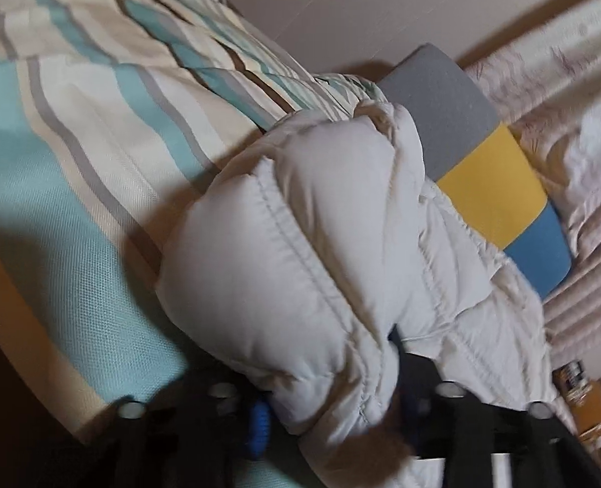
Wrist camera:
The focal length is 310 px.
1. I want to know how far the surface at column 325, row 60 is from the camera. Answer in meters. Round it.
1.20 meters
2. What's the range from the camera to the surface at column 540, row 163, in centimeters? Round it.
96 centimeters
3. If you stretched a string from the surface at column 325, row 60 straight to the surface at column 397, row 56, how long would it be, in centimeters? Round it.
31 centimeters
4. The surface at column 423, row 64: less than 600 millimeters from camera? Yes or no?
no
